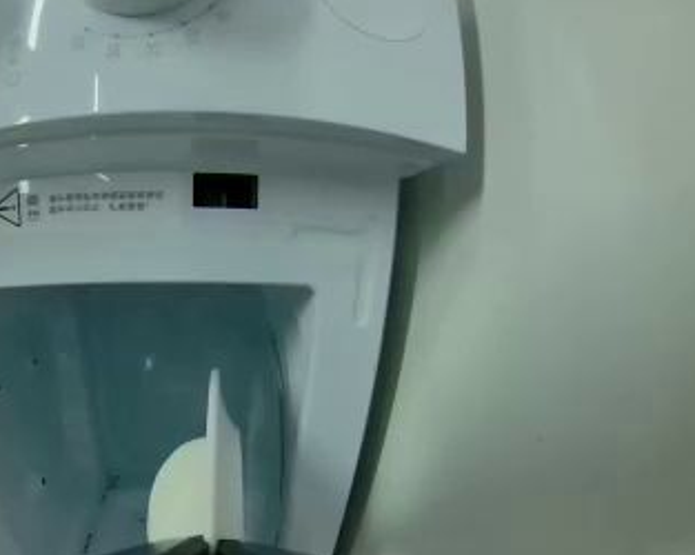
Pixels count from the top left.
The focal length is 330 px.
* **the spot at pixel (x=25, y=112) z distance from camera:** 6.1 cm
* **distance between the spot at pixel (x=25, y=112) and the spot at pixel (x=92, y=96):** 1.8 cm
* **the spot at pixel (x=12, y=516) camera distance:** 10.0 cm
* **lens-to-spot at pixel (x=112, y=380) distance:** 30.6 cm
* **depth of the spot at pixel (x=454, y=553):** 10.9 cm
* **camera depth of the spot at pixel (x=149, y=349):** 32.5 cm
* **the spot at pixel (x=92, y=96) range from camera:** 6.9 cm
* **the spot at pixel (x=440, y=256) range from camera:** 15.0 cm
